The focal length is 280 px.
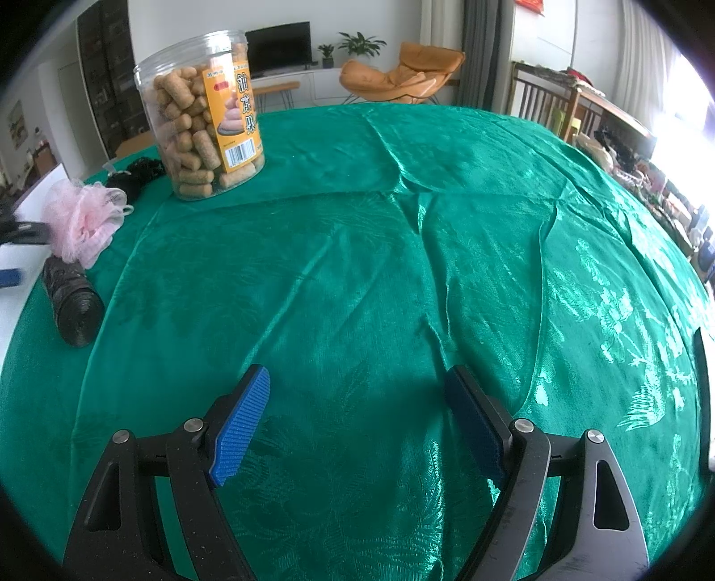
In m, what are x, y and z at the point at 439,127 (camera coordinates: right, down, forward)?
(0.127, -0.253, 0.346)

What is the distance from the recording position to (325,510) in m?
0.09

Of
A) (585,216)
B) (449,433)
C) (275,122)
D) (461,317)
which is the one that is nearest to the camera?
(449,433)

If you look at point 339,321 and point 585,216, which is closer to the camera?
point 339,321

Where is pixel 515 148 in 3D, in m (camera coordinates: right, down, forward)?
(0.239, -0.220, 0.317)

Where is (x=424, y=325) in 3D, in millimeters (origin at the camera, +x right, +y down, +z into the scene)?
(36, 16, 141)

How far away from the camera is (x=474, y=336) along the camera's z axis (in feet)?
0.44

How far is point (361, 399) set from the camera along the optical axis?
117 mm

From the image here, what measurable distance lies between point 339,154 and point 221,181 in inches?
5.08

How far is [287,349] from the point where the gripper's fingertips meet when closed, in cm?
3.6

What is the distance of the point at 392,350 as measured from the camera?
0.433 feet

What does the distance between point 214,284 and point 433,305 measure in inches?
5.31

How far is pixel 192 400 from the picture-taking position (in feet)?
0.38

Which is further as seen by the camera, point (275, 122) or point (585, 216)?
point (275, 122)

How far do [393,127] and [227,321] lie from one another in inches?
13.53

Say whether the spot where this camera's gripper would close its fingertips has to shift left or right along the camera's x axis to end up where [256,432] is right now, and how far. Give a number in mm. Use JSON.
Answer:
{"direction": "left", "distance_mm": 45}

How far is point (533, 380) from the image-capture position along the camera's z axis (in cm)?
11.7

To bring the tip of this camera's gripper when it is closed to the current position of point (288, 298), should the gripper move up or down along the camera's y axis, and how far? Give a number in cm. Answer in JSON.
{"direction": "up", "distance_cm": 3.5}

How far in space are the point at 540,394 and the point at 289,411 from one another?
0.12 metres

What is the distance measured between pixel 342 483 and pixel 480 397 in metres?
0.06

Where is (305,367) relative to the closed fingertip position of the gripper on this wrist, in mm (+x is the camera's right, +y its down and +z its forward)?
(-25, -2, -2)

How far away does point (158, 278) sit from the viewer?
0.547ft

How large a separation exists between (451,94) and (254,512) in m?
2.96

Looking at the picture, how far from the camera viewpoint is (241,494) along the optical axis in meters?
0.09

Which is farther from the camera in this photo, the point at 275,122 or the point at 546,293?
the point at 275,122

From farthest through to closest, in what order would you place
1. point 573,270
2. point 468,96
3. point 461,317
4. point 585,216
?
point 468,96 > point 585,216 > point 573,270 > point 461,317

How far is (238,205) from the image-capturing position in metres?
0.22
